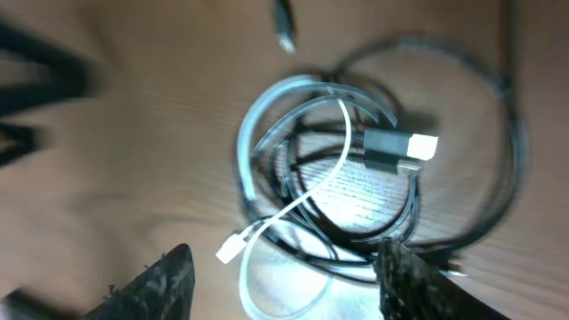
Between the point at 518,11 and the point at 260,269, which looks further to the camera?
the point at 260,269

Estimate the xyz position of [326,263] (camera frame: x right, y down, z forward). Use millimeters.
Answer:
(33, 81, 241)

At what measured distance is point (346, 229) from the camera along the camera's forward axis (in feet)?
0.750

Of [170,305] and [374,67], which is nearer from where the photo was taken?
[170,305]

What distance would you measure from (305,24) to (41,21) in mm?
261

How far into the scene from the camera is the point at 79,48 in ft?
0.909

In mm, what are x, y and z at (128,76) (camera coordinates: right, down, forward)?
(-136, -73, 265)

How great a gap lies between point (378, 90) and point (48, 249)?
0.425 meters

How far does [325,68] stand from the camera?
0.206m

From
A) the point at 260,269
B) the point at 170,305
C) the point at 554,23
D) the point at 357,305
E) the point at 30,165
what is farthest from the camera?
the point at 30,165

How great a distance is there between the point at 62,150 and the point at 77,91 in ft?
0.716

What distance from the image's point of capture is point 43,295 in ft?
1.326

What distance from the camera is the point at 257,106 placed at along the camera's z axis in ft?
0.753

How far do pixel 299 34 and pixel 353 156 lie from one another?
90mm

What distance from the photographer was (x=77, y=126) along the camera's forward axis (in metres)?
0.302

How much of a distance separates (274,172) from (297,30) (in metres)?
0.102

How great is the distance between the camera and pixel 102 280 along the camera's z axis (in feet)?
1.146

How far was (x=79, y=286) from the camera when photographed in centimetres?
36.9

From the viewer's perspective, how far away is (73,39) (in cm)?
27.7

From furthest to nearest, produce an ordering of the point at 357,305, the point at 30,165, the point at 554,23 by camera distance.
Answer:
the point at 30,165
the point at 357,305
the point at 554,23

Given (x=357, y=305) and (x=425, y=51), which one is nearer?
(x=425, y=51)

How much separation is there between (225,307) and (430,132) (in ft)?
0.774

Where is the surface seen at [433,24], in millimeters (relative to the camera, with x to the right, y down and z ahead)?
(86, -78, 179)
